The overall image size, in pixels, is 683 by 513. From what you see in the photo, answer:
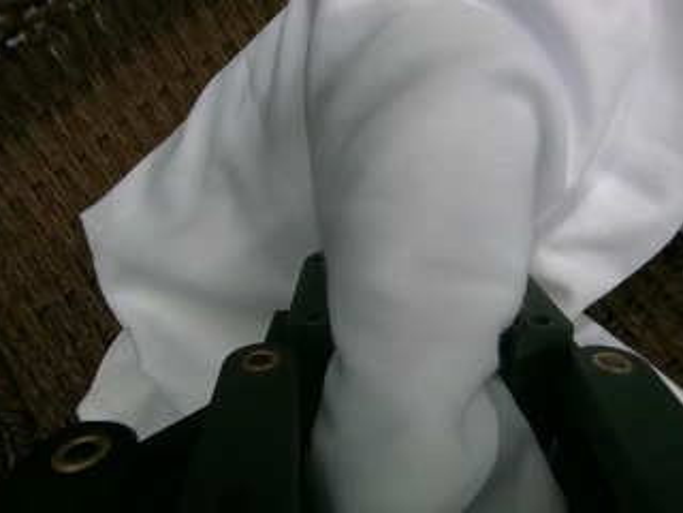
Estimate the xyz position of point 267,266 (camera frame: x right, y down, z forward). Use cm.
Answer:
(-2.4, 0.3, 15.2)

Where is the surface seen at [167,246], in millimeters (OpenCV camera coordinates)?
(-62, -3, 170)

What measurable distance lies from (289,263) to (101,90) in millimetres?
140

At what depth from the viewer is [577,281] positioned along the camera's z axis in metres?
0.121

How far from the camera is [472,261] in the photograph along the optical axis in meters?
0.071

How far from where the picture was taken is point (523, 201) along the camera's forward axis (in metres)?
0.075

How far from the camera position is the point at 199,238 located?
0.165m

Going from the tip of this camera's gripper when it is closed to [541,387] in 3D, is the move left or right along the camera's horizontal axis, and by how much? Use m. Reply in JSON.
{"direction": "right", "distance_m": 0.019}

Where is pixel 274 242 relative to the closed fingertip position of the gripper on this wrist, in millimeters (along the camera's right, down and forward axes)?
(-37, -12, 37)

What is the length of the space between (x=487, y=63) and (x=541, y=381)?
55 mm

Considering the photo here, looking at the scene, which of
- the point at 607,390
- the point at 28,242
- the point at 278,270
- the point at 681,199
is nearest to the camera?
the point at 607,390

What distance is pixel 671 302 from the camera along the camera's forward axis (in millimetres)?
172

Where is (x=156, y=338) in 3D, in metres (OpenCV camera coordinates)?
(-0.067, 0.030, 0.172)

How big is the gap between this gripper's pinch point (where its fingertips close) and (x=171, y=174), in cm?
10.5

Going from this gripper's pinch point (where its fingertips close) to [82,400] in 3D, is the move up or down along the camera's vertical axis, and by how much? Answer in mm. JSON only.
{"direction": "down", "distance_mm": 48}

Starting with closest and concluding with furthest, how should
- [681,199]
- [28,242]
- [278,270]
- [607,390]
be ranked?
[607,390] < [681,199] < [278,270] < [28,242]

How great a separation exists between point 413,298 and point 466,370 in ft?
0.044

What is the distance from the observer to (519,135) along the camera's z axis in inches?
2.97

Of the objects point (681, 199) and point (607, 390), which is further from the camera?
point (681, 199)

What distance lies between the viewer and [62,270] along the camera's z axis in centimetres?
19.9

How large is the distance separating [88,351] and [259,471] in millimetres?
167

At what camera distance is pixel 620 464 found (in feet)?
0.172

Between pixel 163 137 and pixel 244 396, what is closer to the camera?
pixel 244 396

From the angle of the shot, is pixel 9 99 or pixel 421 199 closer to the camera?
pixel 421 199

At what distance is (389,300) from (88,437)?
45 millimetres

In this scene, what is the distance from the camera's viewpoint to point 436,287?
7.0 centimetres

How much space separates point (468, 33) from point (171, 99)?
173 millimetres
